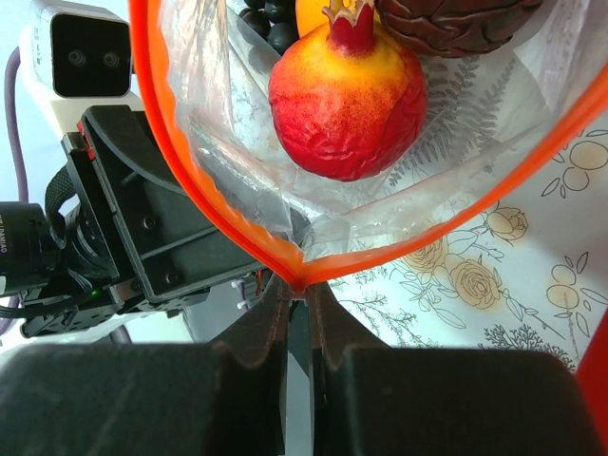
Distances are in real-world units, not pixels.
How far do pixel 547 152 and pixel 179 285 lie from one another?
0.177 meters

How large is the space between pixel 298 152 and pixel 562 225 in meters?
0.115

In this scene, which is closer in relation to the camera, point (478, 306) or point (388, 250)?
point (388, 250)

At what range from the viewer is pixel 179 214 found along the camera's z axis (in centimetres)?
18.4

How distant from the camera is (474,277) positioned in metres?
0.199

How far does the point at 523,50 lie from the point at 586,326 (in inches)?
4.67

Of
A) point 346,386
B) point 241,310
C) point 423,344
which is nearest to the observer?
point 346,386

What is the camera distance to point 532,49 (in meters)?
0.148

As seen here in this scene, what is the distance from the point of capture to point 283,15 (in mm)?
207

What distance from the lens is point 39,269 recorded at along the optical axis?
221 mm

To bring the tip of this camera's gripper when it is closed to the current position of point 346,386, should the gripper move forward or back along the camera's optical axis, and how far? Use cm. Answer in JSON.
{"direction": "back", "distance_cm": 11.3}

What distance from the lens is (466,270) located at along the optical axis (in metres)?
0.201

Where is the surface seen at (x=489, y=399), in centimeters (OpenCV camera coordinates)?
(1.5, 1.4, 3.1)

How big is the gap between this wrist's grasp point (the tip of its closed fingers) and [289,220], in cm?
3.0

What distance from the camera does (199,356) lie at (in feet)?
0.110

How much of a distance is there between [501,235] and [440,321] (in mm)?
72

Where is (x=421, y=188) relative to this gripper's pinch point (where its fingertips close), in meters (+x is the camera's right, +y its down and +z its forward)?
(0.067, -0.044, 0.061)

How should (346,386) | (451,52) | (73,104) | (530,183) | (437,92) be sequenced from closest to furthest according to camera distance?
(346,386), (451,52), (530,183), (437,92), (73,104)

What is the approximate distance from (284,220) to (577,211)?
0.120 metres

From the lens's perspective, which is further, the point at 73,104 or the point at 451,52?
the point at 73,104

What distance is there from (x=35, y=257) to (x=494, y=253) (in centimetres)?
25.5

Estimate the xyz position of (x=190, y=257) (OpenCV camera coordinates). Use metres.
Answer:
(-0.057, 0.013, 0.188)

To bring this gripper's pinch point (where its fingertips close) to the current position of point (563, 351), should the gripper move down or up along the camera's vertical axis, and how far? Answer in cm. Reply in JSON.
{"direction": "down", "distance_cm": 3.5}

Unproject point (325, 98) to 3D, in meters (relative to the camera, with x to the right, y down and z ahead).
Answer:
(0.008, -0.048, 0.134)

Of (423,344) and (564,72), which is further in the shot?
(423,344)

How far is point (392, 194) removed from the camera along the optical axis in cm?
23.5

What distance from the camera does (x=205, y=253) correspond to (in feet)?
0.597
